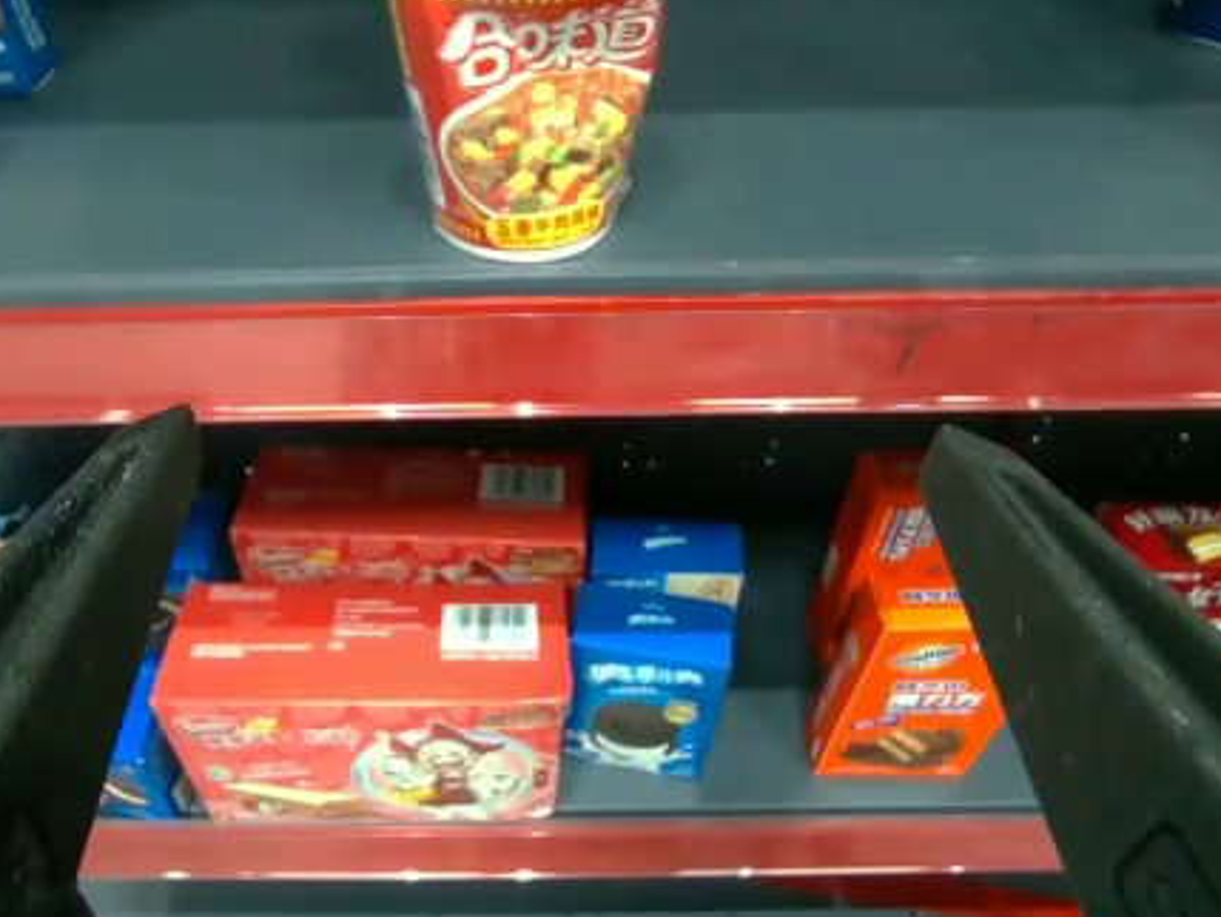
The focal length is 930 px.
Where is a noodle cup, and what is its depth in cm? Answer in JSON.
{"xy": [530, 106], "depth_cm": 28.2}
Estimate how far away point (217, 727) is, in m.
0.54
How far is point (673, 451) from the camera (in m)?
0.77
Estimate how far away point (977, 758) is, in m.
0.65
